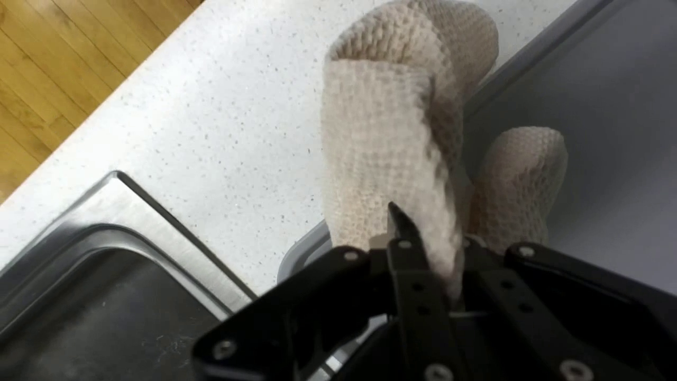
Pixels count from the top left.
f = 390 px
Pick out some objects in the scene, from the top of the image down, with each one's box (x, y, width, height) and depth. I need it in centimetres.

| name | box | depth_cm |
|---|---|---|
| gray plastic tray | [278, 0, 399, 293] | 29.9 |
| stainless steel sink | [0, 173, 255, 208] | 50.5 |

